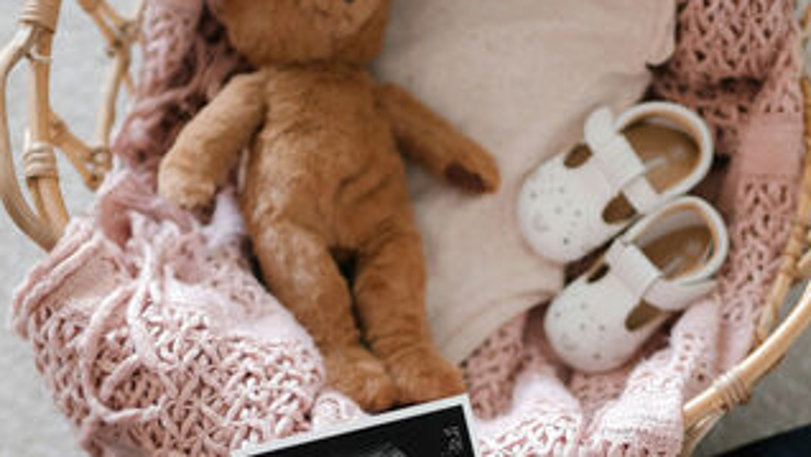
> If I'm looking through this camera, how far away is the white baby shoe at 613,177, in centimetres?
68.4
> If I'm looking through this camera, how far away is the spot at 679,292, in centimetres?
65.8
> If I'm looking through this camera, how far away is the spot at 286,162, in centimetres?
63.6
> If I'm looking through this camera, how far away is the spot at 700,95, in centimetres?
71.5
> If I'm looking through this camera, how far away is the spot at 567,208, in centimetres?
68.2
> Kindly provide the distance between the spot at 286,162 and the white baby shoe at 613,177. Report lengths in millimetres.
174
